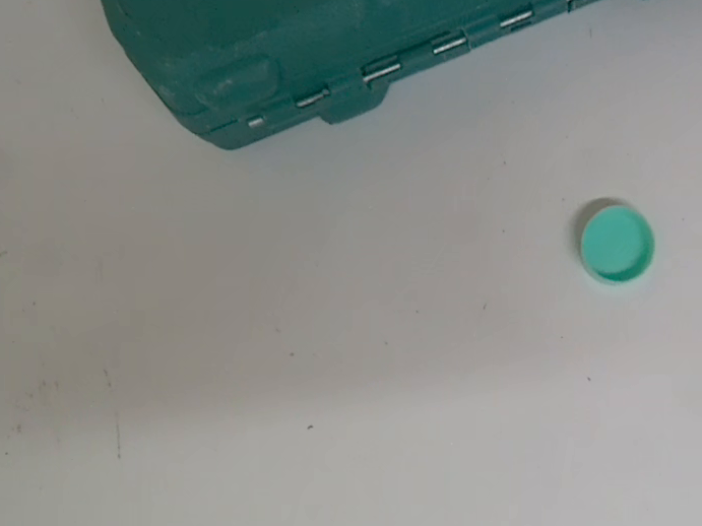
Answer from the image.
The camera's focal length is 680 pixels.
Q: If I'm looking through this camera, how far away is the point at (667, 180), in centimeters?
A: 24.0cm.
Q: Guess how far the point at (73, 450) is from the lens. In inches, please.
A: 10.4in.
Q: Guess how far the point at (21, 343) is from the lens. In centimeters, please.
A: 27.4cm.
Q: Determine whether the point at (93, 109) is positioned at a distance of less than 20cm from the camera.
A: No.
